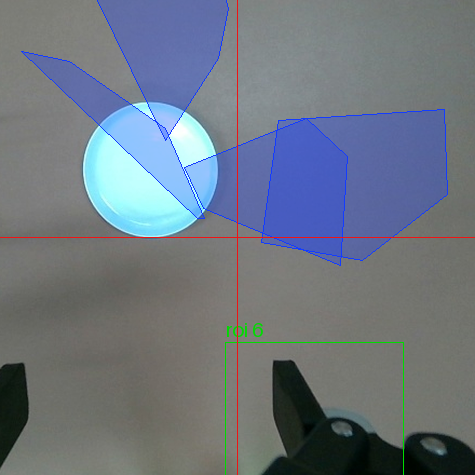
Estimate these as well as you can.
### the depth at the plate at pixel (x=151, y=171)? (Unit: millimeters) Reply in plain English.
I'd estimate 590 millimetres.

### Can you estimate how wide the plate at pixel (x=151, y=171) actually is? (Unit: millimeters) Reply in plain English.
About 186 millimetres, judging by the image.

